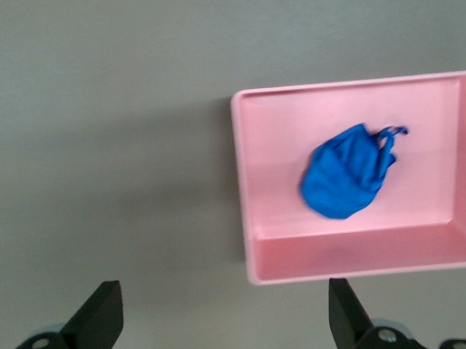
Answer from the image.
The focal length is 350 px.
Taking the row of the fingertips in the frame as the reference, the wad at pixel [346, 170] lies above it.
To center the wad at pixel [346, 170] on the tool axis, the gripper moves 149 mm to the right and 5 mm up.
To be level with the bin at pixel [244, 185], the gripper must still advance 258 mm.
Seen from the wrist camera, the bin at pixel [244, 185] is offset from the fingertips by 8 mm to the right.
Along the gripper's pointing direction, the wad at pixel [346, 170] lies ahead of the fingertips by 321 mm.
